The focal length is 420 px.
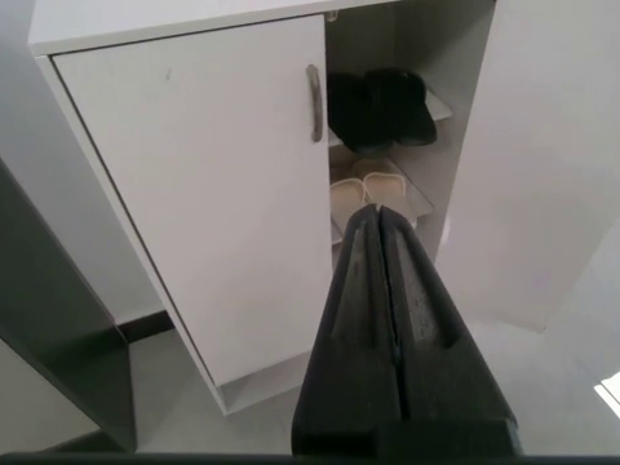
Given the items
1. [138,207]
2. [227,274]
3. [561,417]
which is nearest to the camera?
[138,207]

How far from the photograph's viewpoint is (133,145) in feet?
1.445

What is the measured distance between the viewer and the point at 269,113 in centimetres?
46.8

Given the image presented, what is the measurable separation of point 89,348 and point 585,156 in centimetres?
85.2

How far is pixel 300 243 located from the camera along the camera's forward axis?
0.616m

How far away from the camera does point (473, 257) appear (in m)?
0.743

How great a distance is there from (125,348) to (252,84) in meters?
0.740

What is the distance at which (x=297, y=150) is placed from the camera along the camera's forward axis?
1.682 feet

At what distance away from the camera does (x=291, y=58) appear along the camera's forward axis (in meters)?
0.437

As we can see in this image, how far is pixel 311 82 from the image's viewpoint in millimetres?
461

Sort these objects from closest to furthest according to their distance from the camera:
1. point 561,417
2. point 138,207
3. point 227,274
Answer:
point 138,207, point 227,274, point 561,417

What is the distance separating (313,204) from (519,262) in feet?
1.348

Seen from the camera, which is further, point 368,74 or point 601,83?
point 368,74

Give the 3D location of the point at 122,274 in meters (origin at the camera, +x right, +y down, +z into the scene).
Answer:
(-0.383, 0.087, 0.894)

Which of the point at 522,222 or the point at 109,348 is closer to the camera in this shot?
the point at 522,222

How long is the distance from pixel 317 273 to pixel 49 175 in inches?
18.11

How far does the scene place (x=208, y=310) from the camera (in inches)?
25.17

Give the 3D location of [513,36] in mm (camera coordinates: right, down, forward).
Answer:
(251, -242, 499)

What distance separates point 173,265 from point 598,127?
1.935 feet

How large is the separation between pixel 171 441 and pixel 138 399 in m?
0.124

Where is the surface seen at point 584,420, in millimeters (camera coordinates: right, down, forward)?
(552, 378, 789)

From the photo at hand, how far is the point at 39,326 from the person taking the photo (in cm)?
60.2
